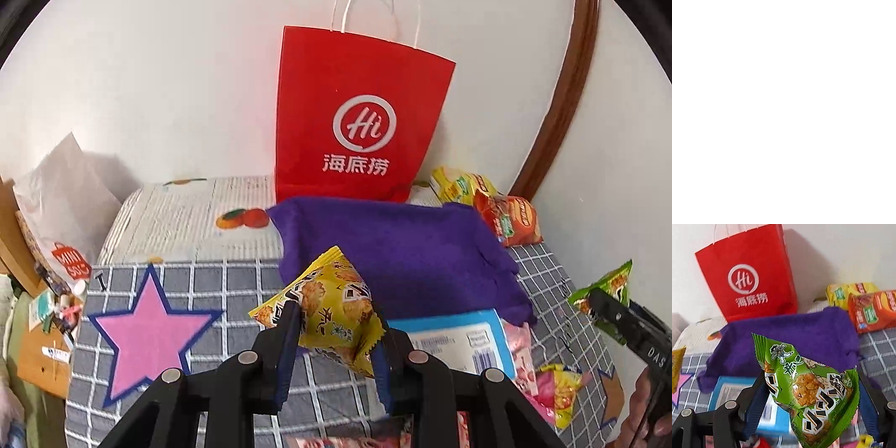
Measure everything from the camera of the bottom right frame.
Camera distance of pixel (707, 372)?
About 33.0 cm.
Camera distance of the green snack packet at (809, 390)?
About 8.6 cm.
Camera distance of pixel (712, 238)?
About 41.3 cm.
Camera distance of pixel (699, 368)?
About 40.8 cm.
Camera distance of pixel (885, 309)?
About 33.0 cm.
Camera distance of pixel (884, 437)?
About 5.4 cm.
